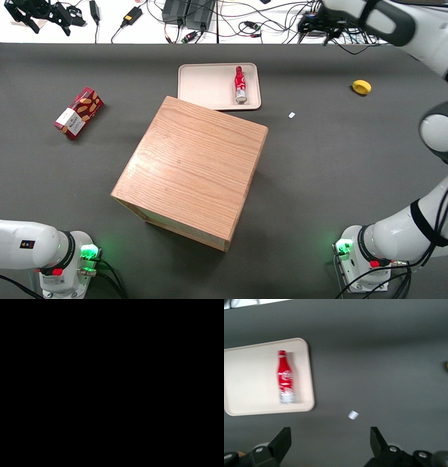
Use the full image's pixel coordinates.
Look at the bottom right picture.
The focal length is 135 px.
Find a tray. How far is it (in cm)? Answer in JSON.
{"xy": [248, 383], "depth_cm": 51.4}
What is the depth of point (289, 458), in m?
0.510
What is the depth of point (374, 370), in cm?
46.0
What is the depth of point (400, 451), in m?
0.094
